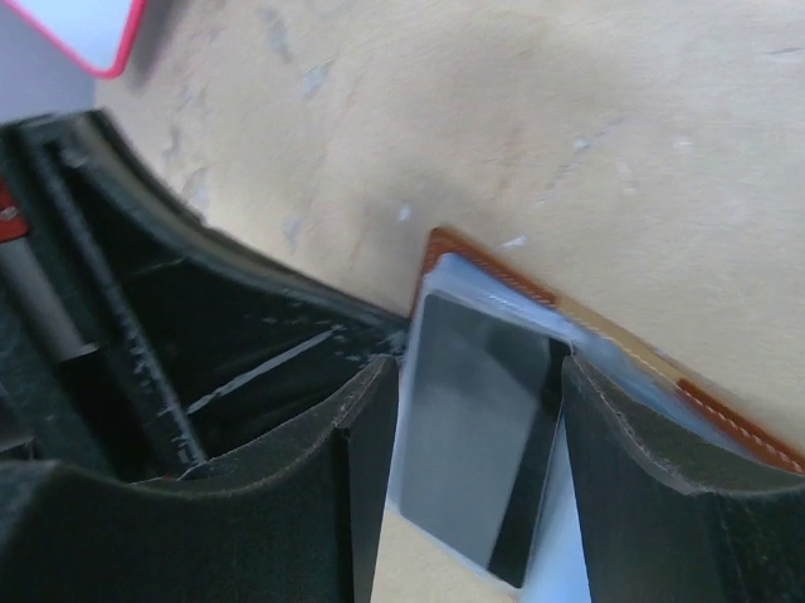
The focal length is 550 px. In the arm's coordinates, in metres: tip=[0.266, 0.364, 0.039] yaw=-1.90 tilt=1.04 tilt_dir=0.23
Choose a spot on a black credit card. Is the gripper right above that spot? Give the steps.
Black credit card: at (476, 415)
Spot straight below the gripper: (520, 358)
Offset right in the image ≈ -0.018 m
Offset up in the image ≈ -0.020 m
Image right, in the arm's axes = (cos(yaw), sin(yaw)) = (cos(-1.90), sin(-1.90)) = (-0.323, -0.946)
Image up, in the arm's axes = (-sin(yaw), cos(yaw)) = (0.946, -0.323)
Move = offset right × image right + offset up × image up = -0.018 × (-0.323, -0.946) + (-0.020) × (0.946, -0.323) = (-0.013, 0.023) m
New position = tip + move = (0.266, 0.364) + (-0.013, 0.023) = (0.253, 0.387) m
Length of the move = √((-0.013)² + 0.023²) = 0.026 m
Lined up (within 0.02 m)? 0.026 ≥ 0.02, so no
